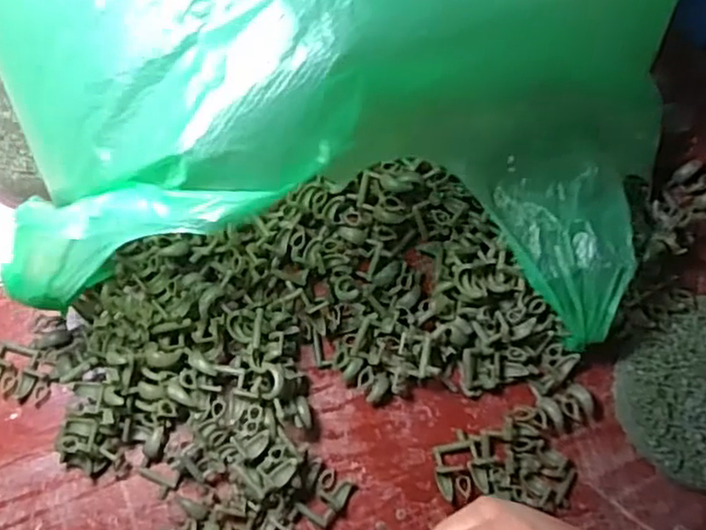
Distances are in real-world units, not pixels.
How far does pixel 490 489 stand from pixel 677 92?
274mm

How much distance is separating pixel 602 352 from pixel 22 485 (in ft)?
1.074

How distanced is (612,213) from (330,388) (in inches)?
6.60

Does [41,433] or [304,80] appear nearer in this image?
[304,80]

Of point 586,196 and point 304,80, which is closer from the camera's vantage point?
point 304,80

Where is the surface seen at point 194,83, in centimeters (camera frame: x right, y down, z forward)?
(-5.1, -5.8, 21.2)

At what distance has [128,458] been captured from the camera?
33.9cm

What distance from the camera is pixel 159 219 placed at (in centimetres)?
22.4

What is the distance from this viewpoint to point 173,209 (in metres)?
0.222

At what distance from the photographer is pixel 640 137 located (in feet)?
1.282

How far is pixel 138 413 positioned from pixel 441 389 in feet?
0.544

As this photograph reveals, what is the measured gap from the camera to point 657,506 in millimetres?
386

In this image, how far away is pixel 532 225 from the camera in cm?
35.0

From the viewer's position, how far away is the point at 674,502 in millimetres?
392

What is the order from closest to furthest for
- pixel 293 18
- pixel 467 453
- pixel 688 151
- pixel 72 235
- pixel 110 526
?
1. pixel 293 18
2. pixel 72 235
3. pixel 110 526
4. pixel 467 453
5. pixel 688 151

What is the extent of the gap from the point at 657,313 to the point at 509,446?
112mm

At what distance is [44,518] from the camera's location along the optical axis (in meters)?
0.326

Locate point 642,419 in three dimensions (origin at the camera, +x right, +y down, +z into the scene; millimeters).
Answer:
(152, 84, 384)

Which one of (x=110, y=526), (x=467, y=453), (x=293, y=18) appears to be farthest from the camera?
(x=467, y=453)

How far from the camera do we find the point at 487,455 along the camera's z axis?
0.370 metres

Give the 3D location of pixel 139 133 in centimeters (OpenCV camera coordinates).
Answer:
(-7.3, -4.5, 22.3)

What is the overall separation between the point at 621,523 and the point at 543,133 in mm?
213

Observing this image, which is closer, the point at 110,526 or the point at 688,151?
the point at 110,526
